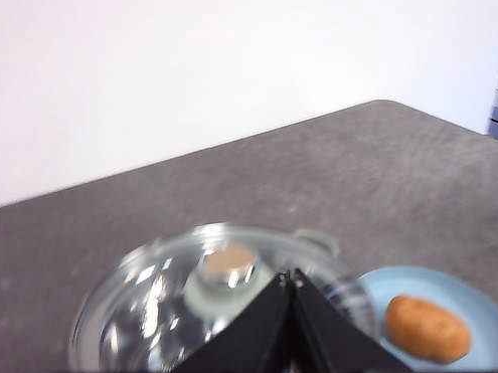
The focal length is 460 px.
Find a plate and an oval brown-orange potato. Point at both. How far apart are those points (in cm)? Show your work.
Plate: at (496, 351), depth ≈ 51.9 cm
Oval brown-orange potato: at (422, 327), depth ≈ 49.0 cm
Gap across the image ≈ 9.9 cm
Depth gap = 51.9 − 49.0 = 2.9 cm
Distance = √(gap across the image² + depth gap²) = √(9.9² + 2.9²) = 10.3 cm
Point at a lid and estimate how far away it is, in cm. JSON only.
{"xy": [214, 263], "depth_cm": 35.0}
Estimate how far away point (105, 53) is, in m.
0.746
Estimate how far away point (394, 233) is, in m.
0.717
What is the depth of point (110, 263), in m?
0.629
